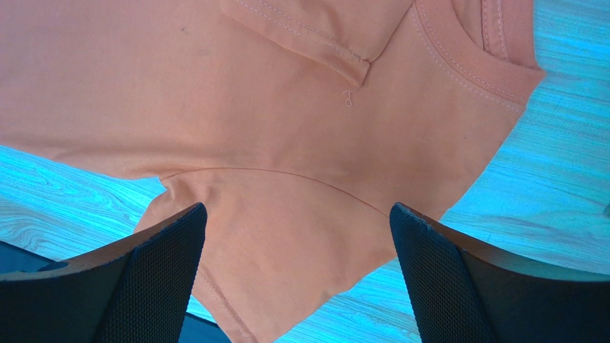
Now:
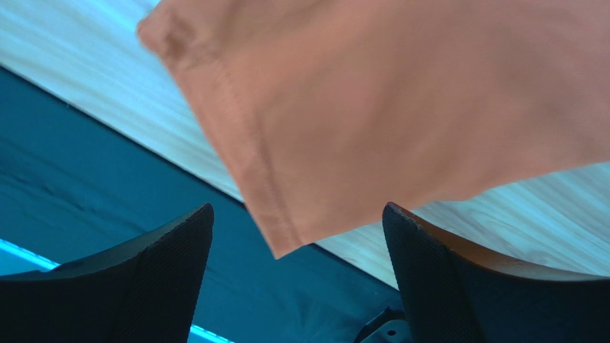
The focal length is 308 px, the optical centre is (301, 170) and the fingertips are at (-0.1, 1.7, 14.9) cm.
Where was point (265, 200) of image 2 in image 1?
[227, 319]
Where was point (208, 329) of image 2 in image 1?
out of view
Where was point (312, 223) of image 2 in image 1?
[263, 329]
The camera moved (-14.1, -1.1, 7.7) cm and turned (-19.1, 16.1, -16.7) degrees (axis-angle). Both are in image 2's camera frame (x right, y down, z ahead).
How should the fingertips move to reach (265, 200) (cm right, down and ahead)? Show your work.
In image 1: (227, 319)
Lens distortion: small
Corrected for the turn = (227, 319) rotated by (19.1, -16.1, 16.7) degrees = (110, 177)
Parallax in x = 110 - 265 = -155 px
Pixels from centre = 110 - 301 = -191 px
Depth = (focal length · move right - pixels from centre · move ahead) / parallax = (308 · (-14.1) - (-191) · 7.7) / (-155) = (-4342.8 - (-1470.7)) / (-155) = -2872.1 / (-155) = 18.5 cm
Right of the camera = (x - centre x) · depth / focal length = (265 - 301) · 18.5 / 308 = -2.2 cm
Down from the camera = (y - centre y) · depth / focal length = (200 - 170) · 18.5 / 308 = 1.8 cm
From the fingertips = (right, down, depth) - fingertips = (-2.2, 1.8, 18.5) - (-0.1, 1.7, 14.9) = (-2.1, 0.1, 3.6) cm
Between the fingers? no
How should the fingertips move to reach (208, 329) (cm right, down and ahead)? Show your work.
In image 1: out of view, so can't triangulate
Depth by eye ≈ 24.0 cm
Right of the camera = (x - centre x) · depth / focal length = (208 - 301) · 24.0 / 308 = -7.2 cm
Down from the camera = (y - centre y) · depth / focal length = (329 - 170) · 24.0 / 308 = 12.4 cm
From the fingertips = (right, down, depth) - fingertips = (-7.2, 12.4, 24.0) - (-0.1, 1.7, 14.9) = (-7.1, 10.7, 9.1) cm
Between the fingers? no
